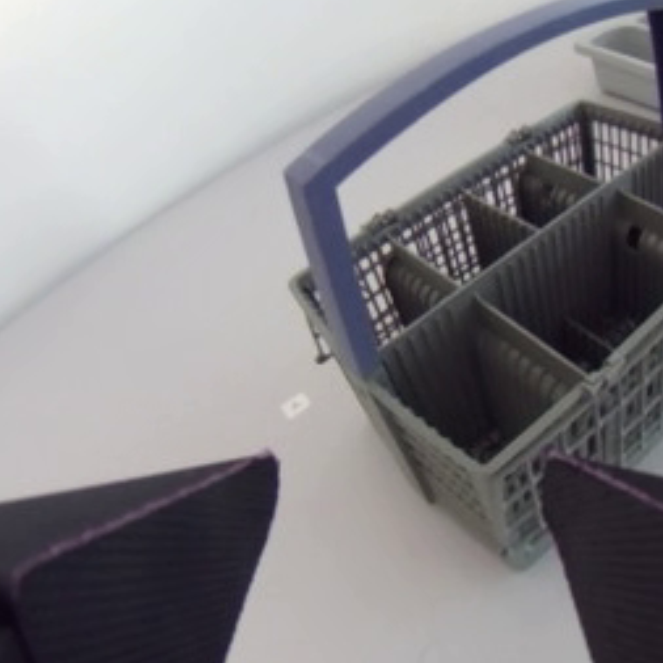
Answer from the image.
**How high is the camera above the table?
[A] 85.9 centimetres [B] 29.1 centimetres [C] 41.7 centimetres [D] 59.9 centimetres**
[B] 29.1 centimetres

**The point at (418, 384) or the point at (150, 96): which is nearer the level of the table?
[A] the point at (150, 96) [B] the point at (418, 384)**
[B] the point at (418, 384)

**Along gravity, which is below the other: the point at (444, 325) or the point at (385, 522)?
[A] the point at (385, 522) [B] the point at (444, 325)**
[A] the point at (385, 522)

